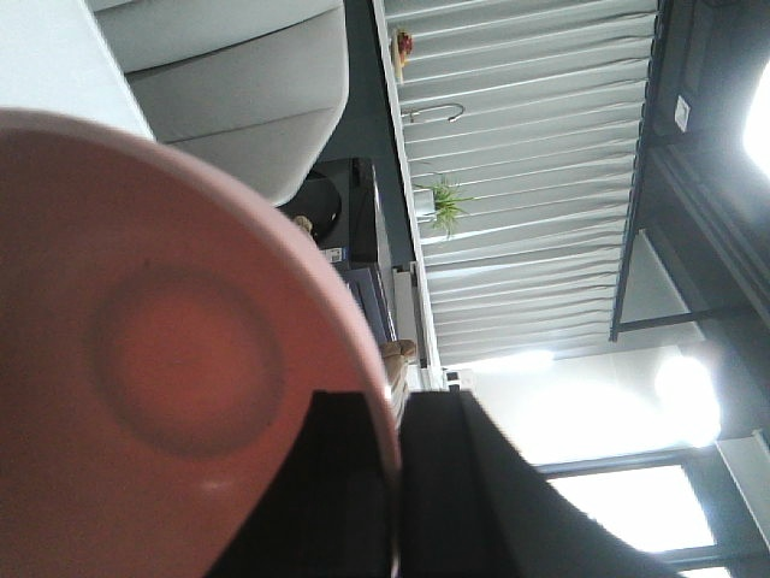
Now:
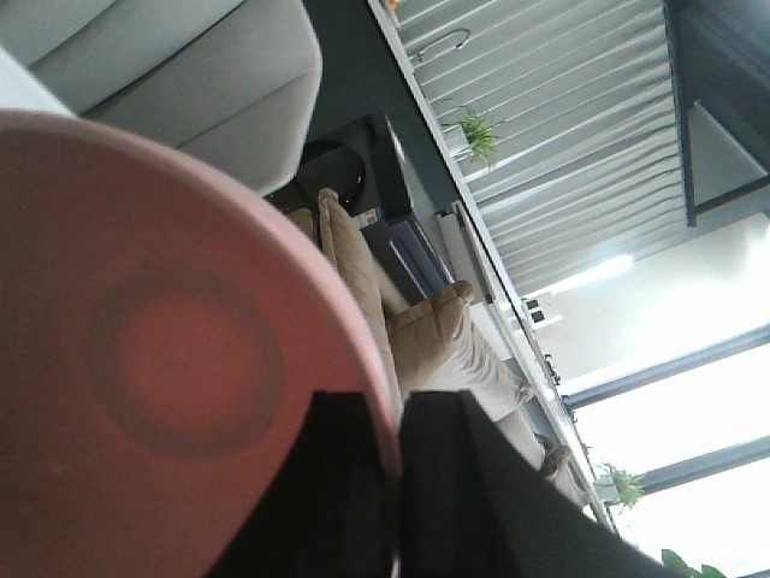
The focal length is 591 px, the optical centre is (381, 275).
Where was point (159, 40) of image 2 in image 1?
[202, 35]
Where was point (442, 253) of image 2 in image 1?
[391, 307]
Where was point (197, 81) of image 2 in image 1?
[225, 84]
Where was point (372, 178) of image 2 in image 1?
[346, 218]
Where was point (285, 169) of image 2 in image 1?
[288, 188]
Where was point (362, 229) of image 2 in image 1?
hidden
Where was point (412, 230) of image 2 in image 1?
[371, 278]
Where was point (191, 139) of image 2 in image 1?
[201, 136]
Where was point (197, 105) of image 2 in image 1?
[218, 106]
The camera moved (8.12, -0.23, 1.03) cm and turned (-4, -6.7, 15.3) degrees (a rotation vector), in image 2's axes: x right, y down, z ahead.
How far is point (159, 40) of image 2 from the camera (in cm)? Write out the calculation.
Same point in image 1: (202, 35)
Lens distortion: small
With the camera's turn undone = (202, 35) rotated by (4, 6.7, -15.3) degrees = (209, 42)
Shift in x = 209 - 159 = 50 px
Pixels from centre = 209 - 381 = -172 px
Depth = (focal length · move right - pixels from centre · move ahead) / shift = (591 · 8.12 - (-172) · 1.03) / 50 = (4798.92 - (-177.16)) / 50 = 4976.08 / 50 = 99.5 cm
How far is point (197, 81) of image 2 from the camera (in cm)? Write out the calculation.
Same point in image 1: (225, 84)
Lens distortion: small
With the camera's turn undone = (225, 84) rotated by (4, 6.7, -15.3) degrees = (244, 83)
Shift in x = 244 - 197 = 47 px
Pixels from centre = 244 - 381 = -137 px
Depth = (focal length · move right - pixels from centre · move ahead) / shift = (591 · 8.12 - (-137) · 1.03) / 47 = (4798.92 - (-141.11)) / 47 = 4940.03 / 47 = 105.1 cm
